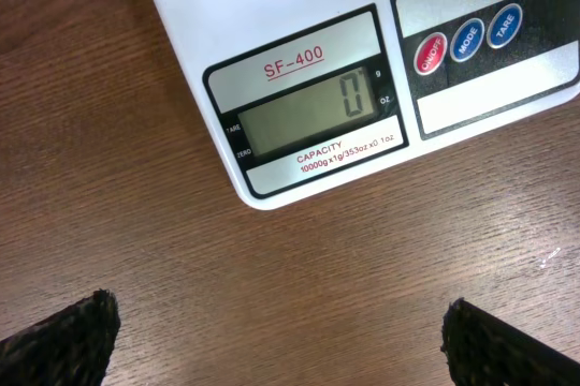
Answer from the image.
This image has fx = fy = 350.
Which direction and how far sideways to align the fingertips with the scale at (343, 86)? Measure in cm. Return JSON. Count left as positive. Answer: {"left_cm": -2.2}
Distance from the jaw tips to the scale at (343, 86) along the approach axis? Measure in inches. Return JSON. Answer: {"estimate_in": 2.7}
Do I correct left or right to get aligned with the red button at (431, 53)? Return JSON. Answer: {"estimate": "right"}
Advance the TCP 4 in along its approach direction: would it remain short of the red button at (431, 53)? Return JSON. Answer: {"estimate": false}
